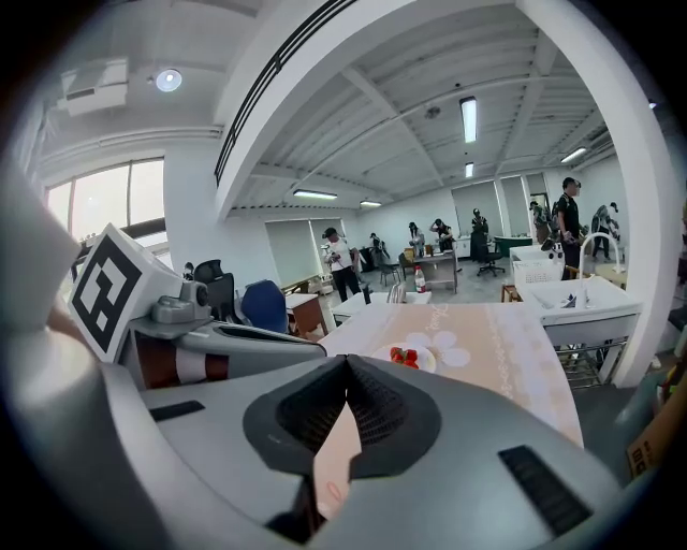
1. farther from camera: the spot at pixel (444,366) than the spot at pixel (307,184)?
No
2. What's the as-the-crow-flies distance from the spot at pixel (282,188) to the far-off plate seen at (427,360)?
Approx. 12.9 ft
